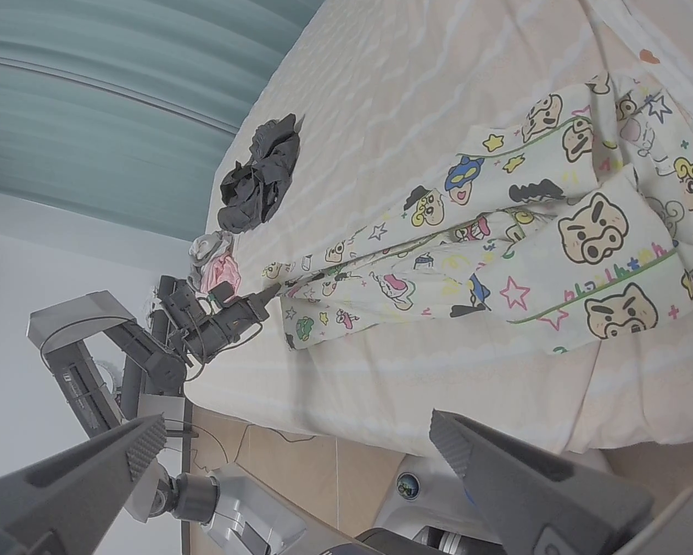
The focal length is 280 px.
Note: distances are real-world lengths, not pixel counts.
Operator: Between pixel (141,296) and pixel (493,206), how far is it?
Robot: 3001 millimeters
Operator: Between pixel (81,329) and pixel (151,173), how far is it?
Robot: 2166 millimeters
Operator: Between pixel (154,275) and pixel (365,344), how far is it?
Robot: 2852 millimeters
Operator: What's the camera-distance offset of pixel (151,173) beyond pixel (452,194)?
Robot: 1546 millimeters
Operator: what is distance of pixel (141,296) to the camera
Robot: 2335 millimeters
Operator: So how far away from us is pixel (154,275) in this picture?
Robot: 2453 millimeters
